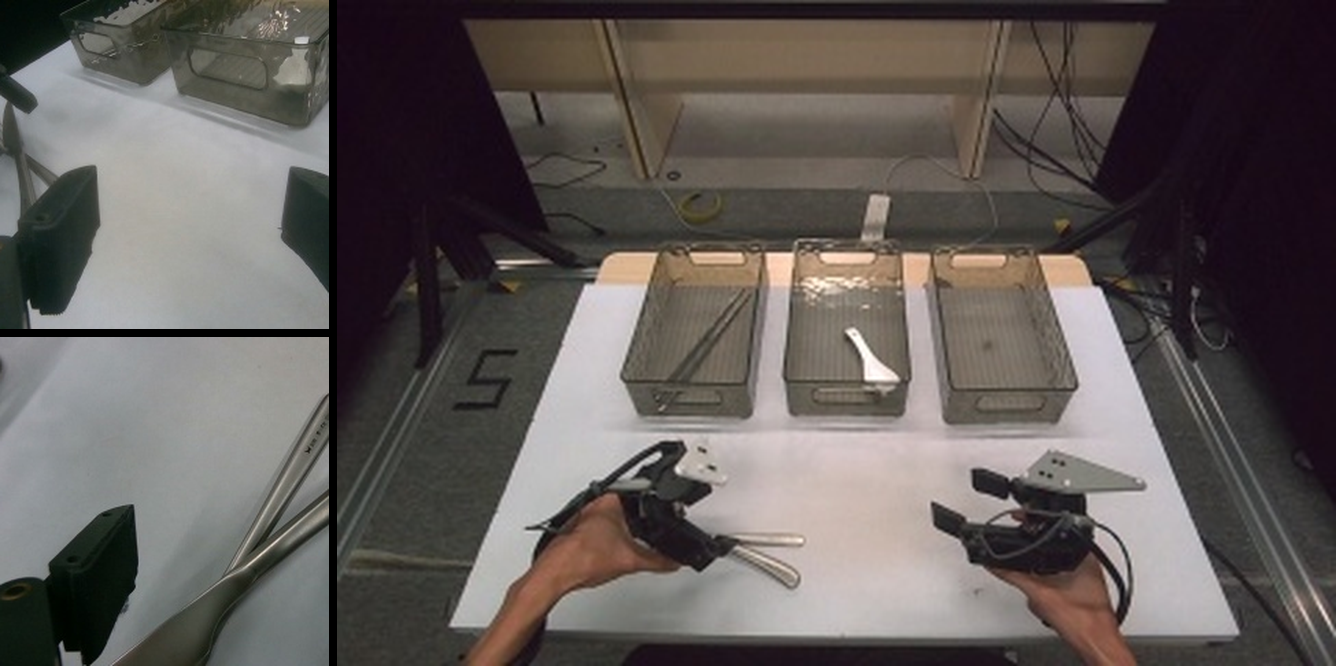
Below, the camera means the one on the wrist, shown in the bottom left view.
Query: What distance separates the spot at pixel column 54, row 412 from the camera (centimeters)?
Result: ~16.7 centimeters.
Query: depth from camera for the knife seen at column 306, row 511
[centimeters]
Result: ~13.2 centimeters.
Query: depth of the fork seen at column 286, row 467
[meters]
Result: ~0.138 meters.
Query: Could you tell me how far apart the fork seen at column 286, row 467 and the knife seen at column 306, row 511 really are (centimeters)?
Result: ~2.3 centimeters.
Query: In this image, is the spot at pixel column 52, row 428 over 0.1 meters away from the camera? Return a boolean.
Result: True
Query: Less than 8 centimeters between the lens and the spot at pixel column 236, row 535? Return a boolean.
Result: False
